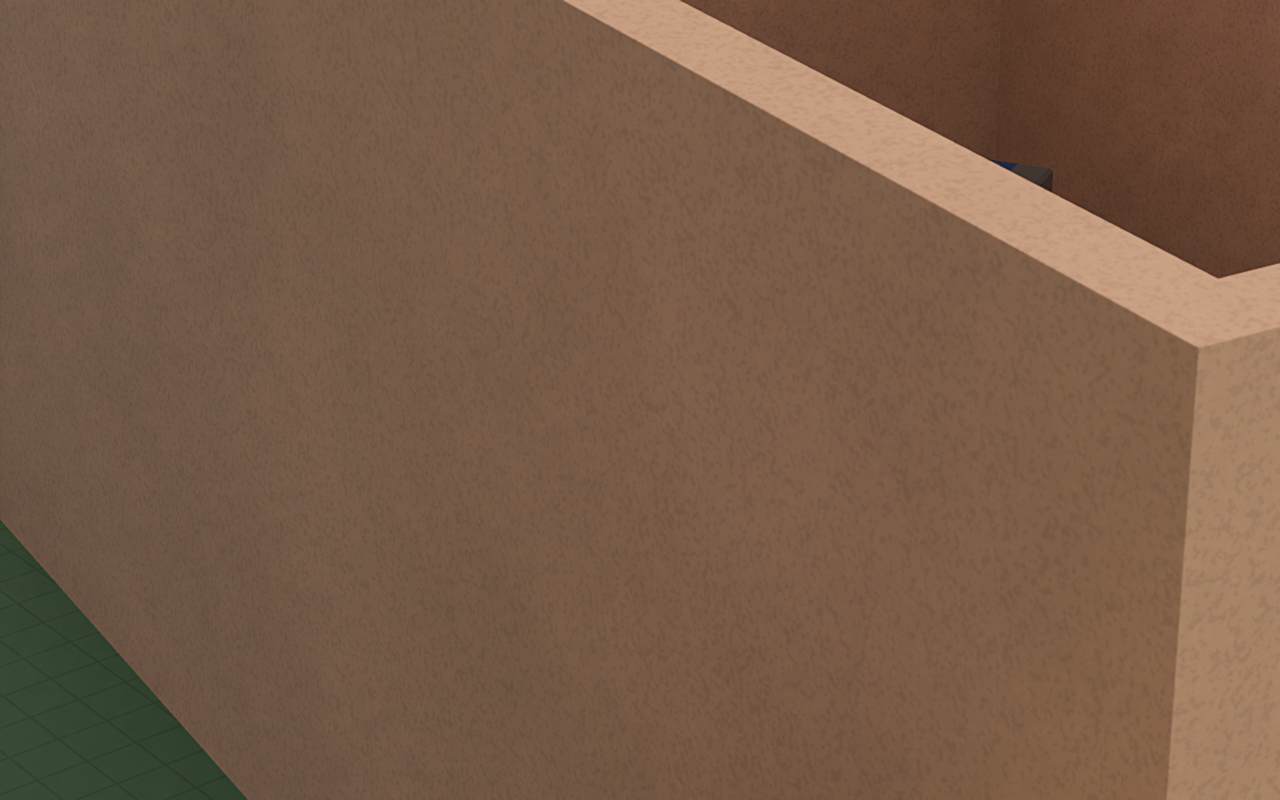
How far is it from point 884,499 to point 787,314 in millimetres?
24

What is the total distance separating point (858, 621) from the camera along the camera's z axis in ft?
1.149

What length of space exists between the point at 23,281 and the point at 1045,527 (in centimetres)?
31.5

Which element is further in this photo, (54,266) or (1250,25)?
(1250,25)

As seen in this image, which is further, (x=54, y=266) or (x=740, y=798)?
(x=54, y=266)

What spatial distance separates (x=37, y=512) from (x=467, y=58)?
23.5 centimetres

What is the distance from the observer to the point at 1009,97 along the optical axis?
741mm

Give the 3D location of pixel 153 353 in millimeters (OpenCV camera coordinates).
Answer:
(-80, -8, 534)

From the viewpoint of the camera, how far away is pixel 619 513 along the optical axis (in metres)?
0.396

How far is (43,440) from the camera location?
599 millimetres

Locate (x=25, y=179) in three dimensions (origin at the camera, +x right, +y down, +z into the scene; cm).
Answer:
(-10.8, -3.9, 57.5)

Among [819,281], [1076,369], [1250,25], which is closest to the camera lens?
[1076,369]

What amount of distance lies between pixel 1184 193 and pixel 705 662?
13.19 inches

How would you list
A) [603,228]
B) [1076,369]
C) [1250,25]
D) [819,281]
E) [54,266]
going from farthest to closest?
[1250,25] > [54,266] > [603,228] > [819,281] > [1076,369]

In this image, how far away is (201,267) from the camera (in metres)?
0.506

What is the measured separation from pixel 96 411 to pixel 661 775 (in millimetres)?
198

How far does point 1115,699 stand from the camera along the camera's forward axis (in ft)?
1.019

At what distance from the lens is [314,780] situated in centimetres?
51.1

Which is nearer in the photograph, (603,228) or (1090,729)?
(1090,729)

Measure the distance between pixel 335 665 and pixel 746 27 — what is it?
253 mm

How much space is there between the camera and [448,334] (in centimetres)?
42.9

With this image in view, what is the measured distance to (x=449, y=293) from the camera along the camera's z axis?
0.426 metres

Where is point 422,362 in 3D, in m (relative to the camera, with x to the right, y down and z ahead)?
(-0.029, -0.005, 0.438)
